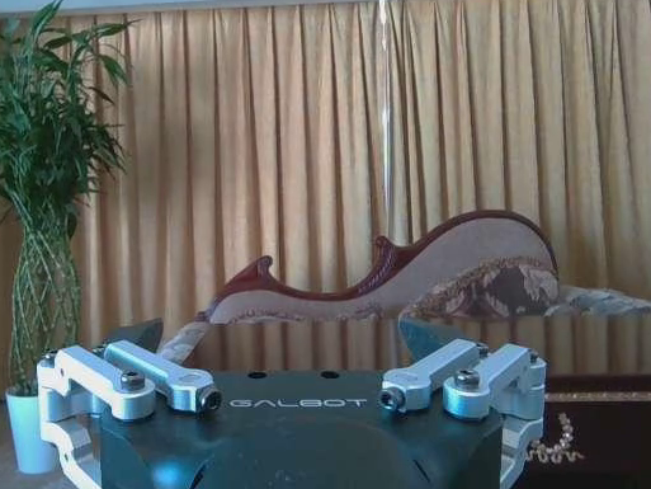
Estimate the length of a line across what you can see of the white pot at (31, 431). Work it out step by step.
Actual size ≈ 35.2 cm
Endpoints: (25, 396), (40, 473)
Apparent size = √((40 − 25)² + (473 − 396)²) = 78 px
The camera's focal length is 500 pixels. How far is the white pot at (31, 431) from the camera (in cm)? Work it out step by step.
Distance = focal length × actual size / apparent size = 500 × 35.2 / 78 = 225.6 cm
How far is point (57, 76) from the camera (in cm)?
249.1
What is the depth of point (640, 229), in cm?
286.3
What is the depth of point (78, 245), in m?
2.948
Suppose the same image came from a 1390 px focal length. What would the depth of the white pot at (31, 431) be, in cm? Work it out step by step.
Distance = focal length × actual size / apparent size = 1390 × 35.2 / 78 = 627.3 cm
